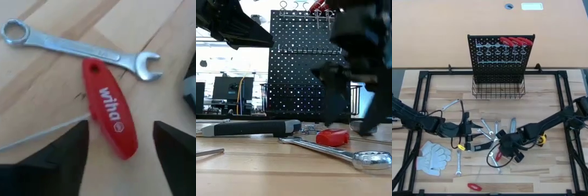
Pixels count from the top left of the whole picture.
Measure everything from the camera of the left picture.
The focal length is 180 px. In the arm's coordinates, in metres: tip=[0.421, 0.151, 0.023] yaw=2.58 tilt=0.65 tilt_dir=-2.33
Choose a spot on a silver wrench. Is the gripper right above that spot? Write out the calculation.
Silver wrench: at (75, 46)
Going straight down, the gripper lands at: (119, 130)
Offset right in the picture ≈ -0.032 m
Offset up in the picture ≈ 0.067 m
Picture right, in the arm's axes = (cos(yaw), sin(yaw)) = (cos(2.58), sin(2.58)) = (-0.846, 0.533)
Picture up, in the arm's axes = (-sin(yaw), cos(yaw)) = (-0.533, -0.846)
Move = offset right * picture right + offset up * picture up = -0.032 * (-0.846, 0.533) + 0.067 * (-0.533, -0.846) = (-0.009, -0.074) m
Goal = tip + move = (0.421, 0.151) + (-0.009, -0.074) = (0.412, 0.077) m
Distance to move = sqrt((-0.009)^2 + (-0.074)^2) = 0.075 m
Lined up (within 0.02 m)? 0.075 >= 0.02, so no
